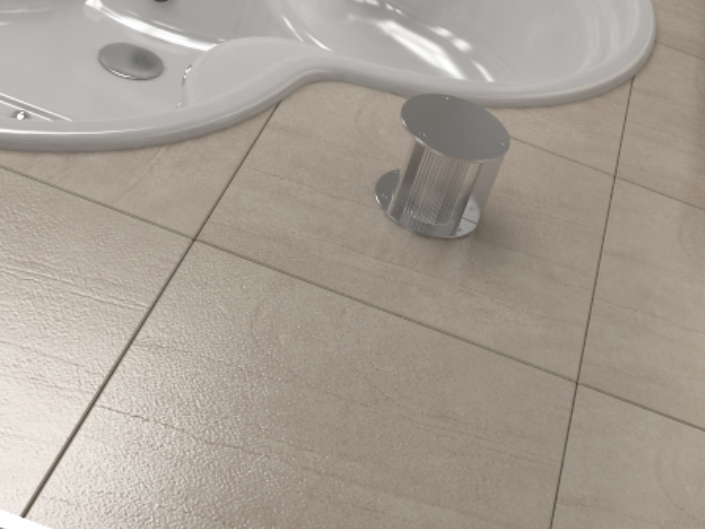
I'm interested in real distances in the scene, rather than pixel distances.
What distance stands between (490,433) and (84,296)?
484mm

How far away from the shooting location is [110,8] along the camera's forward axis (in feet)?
10.8

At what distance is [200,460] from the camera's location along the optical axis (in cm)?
144

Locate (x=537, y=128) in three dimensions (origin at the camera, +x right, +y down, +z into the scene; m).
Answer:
(0.28, -0.21, 2.14)

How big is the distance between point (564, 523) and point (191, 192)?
637mm

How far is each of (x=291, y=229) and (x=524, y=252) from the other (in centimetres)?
33

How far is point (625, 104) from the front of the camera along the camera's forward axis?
7.47 feet

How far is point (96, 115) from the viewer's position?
2.98m

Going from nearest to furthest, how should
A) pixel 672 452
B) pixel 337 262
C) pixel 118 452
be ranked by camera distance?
pixel 118 452 < pixel 672 452 < pixel 337 262

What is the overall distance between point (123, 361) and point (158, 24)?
1.90 metres

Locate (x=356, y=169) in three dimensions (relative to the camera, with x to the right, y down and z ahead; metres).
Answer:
(0.01, -0.13, 1.92)

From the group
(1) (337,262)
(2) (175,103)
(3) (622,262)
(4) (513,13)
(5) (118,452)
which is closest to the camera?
(5) (118,452)

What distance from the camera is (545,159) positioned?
2076 millimetres

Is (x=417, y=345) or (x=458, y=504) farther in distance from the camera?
(x=417, y=345)

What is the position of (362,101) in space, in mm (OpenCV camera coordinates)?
(16, -241, 2066)

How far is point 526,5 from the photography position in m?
2.83

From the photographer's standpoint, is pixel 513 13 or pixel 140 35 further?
pixel 140 35

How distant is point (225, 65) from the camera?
2.14m

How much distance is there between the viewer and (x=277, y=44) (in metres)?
2.22

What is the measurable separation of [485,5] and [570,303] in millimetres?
1253

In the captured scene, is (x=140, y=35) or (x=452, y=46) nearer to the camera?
(x=452, y=46)

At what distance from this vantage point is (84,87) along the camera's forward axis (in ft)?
10.0

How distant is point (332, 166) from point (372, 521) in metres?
0.63
